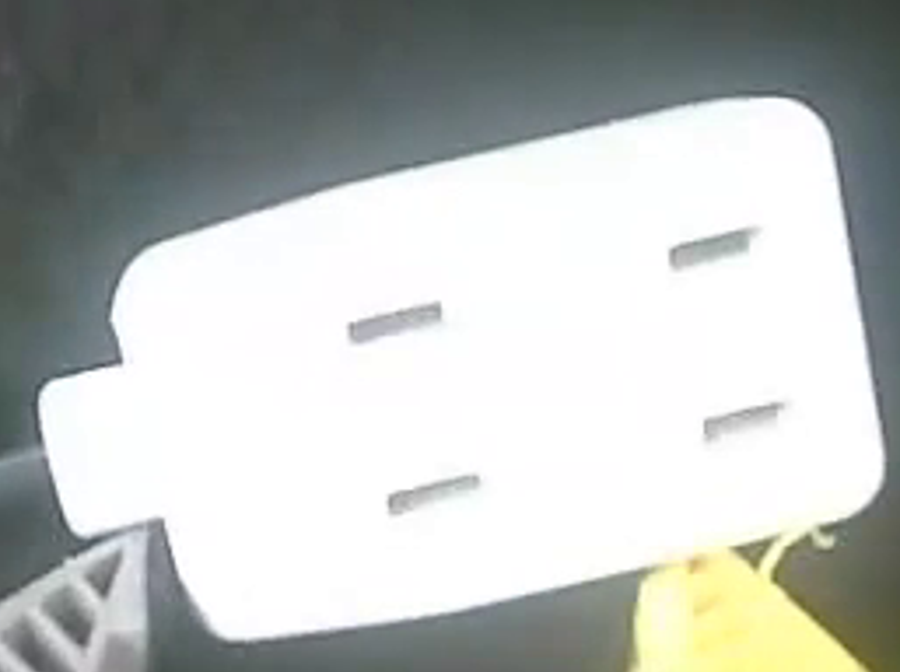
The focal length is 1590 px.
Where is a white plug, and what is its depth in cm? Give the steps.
Pixel: (548, 362)
Edge pixels: (52, 478), (854, 293)
Apparent size = √((854 − 52)² + (478 − 293)²) = 823 px
Physical size ≈ 6.2 cm
Distance from the camera = focal length × physical size / apparent size = 1590 × 6.2 / 823 = 12.0 cm
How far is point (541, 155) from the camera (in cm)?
11.2
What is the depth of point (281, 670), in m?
0.135
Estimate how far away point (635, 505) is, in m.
0.117
